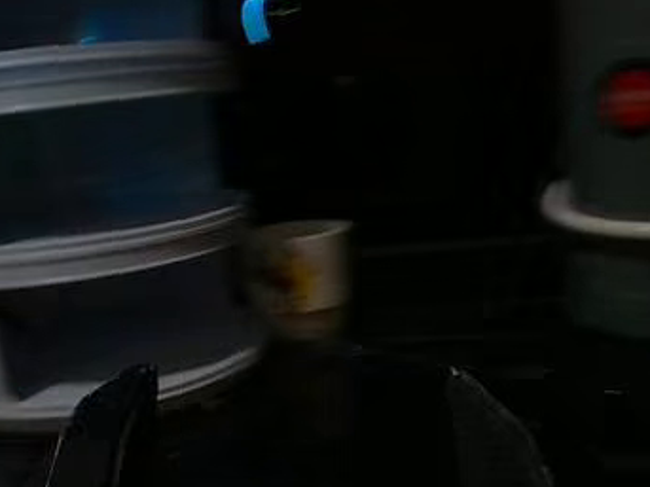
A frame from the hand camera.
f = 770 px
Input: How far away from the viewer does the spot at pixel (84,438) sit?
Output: 8.3 cm
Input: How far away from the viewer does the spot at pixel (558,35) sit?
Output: 52.7 cm
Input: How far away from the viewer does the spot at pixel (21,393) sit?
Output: 47.2 cm
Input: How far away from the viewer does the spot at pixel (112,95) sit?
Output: 43.8 cm
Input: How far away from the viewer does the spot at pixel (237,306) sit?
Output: 59.4 cm
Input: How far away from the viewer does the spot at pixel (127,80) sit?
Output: 44.2 cm
